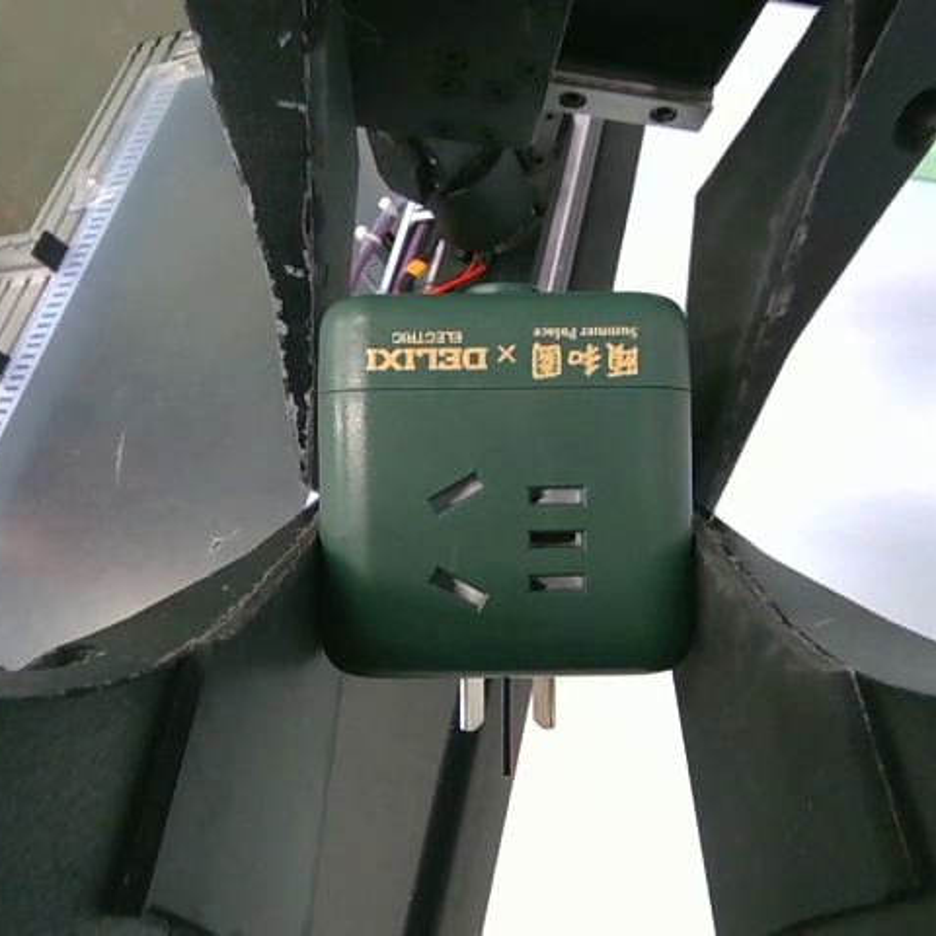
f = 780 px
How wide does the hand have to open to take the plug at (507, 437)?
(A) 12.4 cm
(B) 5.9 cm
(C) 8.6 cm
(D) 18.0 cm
B
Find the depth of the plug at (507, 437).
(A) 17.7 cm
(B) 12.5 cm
B
